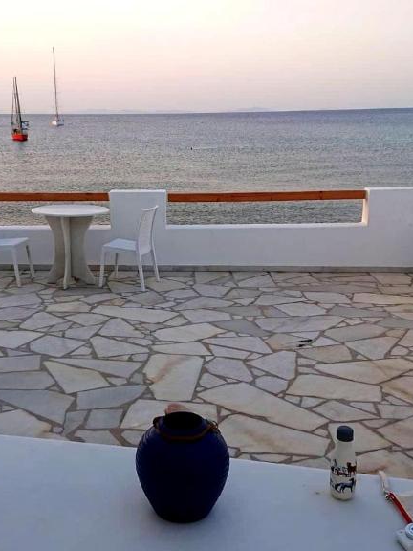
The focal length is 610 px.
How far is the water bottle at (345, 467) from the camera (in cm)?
169.0
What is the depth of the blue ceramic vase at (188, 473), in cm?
154.0
